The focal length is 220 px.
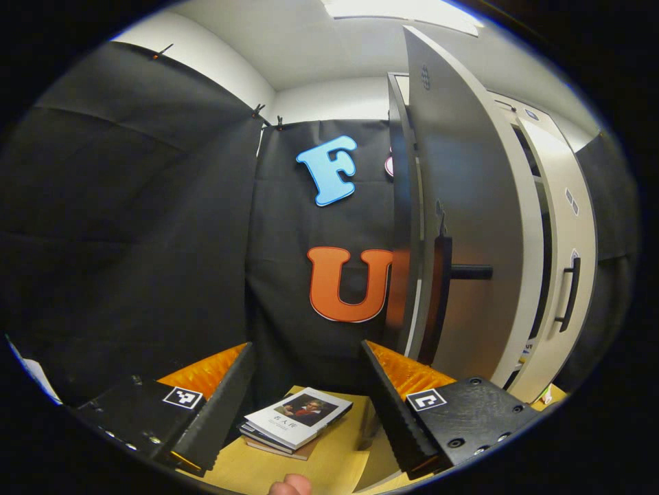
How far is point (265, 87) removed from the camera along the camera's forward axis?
1369 millimetres

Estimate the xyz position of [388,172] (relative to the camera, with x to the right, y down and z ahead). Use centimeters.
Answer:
(25.2, -35.7, 84.9)

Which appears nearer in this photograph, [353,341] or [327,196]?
[353,341]

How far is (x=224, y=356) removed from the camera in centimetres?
11.0

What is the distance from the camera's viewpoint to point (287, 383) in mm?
758

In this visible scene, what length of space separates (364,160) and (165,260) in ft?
2.814

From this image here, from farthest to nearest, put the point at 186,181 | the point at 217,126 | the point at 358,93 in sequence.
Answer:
the point at 358,93 > the point at 217,126 > the point at 186,181

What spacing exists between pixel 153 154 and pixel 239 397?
2.201 ft

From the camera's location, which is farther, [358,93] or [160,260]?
[358,93]

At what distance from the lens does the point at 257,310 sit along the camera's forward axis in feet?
2.610

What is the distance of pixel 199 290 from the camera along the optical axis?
0.591 meters

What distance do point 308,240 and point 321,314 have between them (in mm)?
326

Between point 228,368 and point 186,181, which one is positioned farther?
point 186,181

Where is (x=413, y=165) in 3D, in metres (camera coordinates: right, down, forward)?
(0.138, -0.151, 0.316)

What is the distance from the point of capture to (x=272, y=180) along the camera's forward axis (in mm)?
864

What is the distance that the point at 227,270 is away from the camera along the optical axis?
69.8cm

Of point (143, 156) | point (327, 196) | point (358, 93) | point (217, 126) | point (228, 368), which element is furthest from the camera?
point (358, 93)

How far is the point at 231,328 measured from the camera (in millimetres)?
691

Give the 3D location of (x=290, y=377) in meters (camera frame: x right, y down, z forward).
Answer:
(-0.158, 0.623, 0.764)

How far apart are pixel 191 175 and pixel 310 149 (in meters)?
0.548

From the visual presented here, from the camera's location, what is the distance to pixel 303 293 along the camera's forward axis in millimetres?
804

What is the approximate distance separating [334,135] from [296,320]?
925 millimetres

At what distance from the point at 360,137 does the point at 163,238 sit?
35.59 inches
